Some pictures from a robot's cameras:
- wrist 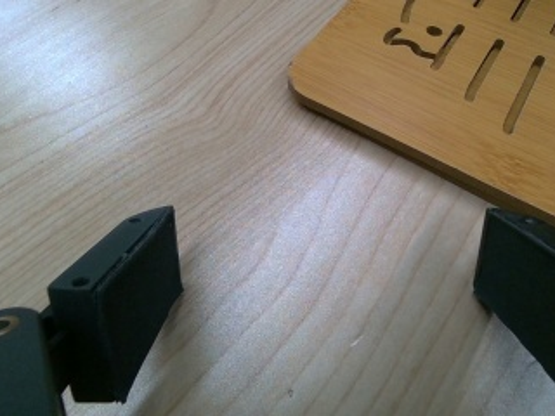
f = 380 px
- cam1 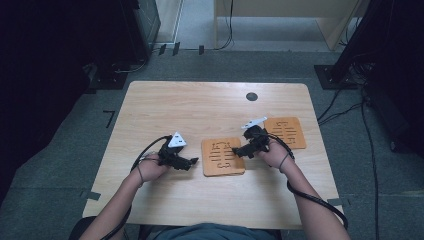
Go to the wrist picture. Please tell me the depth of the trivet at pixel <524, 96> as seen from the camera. approx. 12.0 cm
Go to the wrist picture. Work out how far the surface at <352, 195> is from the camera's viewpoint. approx. 11.4 cm
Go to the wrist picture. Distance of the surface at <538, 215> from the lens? approx. 10.1 cm
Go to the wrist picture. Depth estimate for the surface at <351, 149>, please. approx. 12.1 cm
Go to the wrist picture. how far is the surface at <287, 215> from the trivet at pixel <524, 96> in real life approx. 8.8 cm
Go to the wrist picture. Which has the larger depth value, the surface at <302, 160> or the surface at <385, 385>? the surface at <302, 160>
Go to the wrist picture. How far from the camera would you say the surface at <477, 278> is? approx. 9.5 cm
